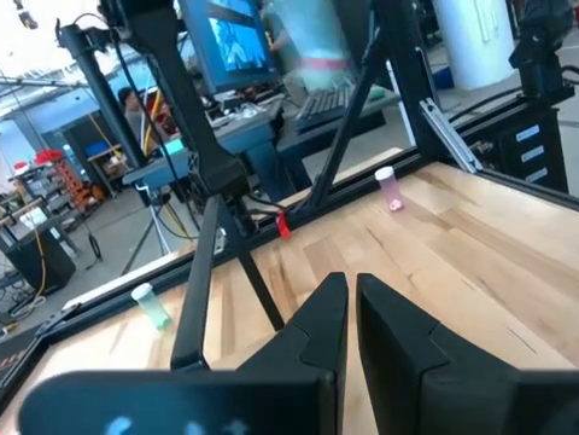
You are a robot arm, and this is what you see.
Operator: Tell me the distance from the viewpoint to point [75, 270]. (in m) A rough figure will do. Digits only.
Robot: 3.99
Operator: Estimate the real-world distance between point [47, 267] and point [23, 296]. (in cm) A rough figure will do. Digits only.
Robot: 36
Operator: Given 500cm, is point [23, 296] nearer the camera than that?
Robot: Yes
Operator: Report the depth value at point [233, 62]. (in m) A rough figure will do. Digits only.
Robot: 1.07
